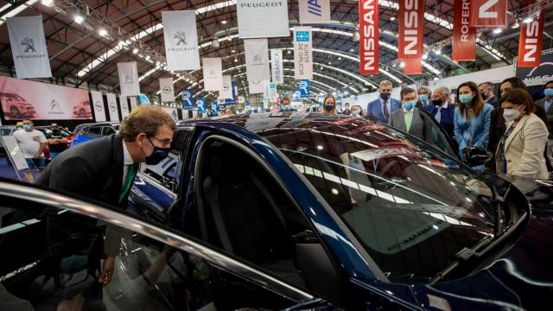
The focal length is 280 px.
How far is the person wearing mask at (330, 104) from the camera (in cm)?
486.7
